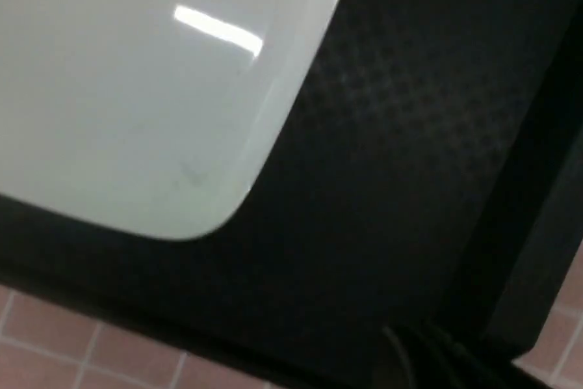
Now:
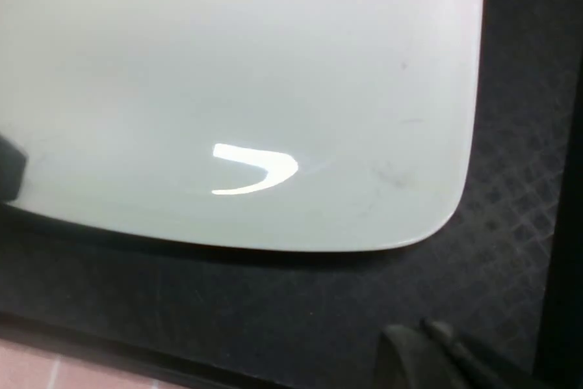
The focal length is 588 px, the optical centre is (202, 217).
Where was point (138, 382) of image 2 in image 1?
[87, 320]
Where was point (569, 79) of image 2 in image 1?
[523, 105]
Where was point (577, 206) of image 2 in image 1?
[493, 226]
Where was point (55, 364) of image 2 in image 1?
[12, 295]
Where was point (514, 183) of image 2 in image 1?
[447, 195]
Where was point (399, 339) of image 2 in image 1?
on the gripper
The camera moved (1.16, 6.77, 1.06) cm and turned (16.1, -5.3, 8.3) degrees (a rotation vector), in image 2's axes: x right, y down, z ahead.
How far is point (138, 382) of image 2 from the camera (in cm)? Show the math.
Match in image 1: (87, 320)
Lens distortion: small
Without the rotation = (87, 320) rotated by (-16.1, 5.3, -8.3) degrees = (164, 515)
Shift in y = 515 - 382 = 133 px
Pixels from centre = 515 - 217 = 298 px
Depth = (focal length * move down - pixels from centre * move ahead) / shift = (588 * 6.77 - 298 * 1.06) / 133 = (3980.76 - 315.88) / 133 = 3664.88 / 133 = 27.6 cm
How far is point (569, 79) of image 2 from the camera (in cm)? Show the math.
Match in image 1: (523, 105)
Lens distortion: small
Without the rotation = (523, 105) rotated by (-16.1, 5.3, -8.3) degrees = (580, 219)
Shift in y = 219 - 79 = 140 px
Pixels from centre = 219 - 217 = 2 px
Depth = (focal length * move down - pixels from centre * move ahead) / shift = (588 * 6.77 - 2 * 1.06) / 140 = (3980.76 - 2.12) / 140 = 3978.64 / 140 = 28.4 cm
